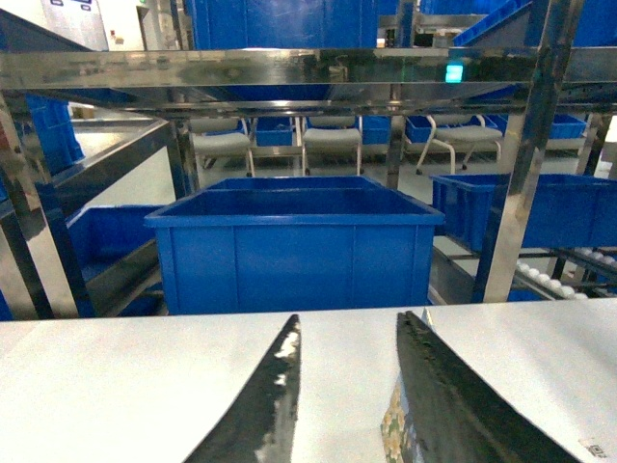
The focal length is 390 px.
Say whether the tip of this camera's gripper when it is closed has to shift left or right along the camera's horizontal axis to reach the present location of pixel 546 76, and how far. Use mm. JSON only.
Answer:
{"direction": "right", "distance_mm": 258}

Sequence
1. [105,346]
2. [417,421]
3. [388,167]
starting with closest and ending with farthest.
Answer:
[417,421], [105,346], [388,167]

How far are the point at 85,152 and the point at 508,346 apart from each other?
2.932ft

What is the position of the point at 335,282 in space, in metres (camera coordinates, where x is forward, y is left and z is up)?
(0.643, -0.029, -0.070)

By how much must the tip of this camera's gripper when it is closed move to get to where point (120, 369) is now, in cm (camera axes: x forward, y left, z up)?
(37.5, 25.2, -13.8)

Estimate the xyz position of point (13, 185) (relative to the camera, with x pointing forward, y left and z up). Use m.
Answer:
(0.494, 0.388, 0.070)

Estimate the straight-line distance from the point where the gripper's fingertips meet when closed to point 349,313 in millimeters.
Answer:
476

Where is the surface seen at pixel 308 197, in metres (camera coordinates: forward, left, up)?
(0.963, 0.023, 0.107)

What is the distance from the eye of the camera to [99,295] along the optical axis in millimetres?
709

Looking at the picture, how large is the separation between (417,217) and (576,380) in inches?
11.57

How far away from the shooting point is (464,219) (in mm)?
1060

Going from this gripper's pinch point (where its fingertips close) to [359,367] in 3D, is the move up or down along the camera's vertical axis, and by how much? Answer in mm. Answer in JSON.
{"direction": "down", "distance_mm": 134}

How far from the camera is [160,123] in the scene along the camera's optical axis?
111.9 cm

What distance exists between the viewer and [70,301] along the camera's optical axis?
0.573 meters

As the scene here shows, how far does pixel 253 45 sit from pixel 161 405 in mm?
611

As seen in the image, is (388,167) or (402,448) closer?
(402,448)

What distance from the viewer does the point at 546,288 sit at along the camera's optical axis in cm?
79.5

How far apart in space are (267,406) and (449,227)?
116.9 cm

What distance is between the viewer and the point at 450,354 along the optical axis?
8.1cm

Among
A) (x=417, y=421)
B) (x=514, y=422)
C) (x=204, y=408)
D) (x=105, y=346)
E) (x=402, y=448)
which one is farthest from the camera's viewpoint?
(x=105, y=346)

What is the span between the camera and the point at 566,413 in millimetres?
413

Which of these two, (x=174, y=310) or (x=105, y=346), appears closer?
(x=105, y=346)

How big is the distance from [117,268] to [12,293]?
223 mm

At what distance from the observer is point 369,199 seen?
37.32 inches

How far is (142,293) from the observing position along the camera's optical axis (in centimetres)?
84.3

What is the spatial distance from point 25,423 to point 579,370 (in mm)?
629

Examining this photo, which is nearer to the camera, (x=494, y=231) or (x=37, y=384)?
(x=37, y=384)
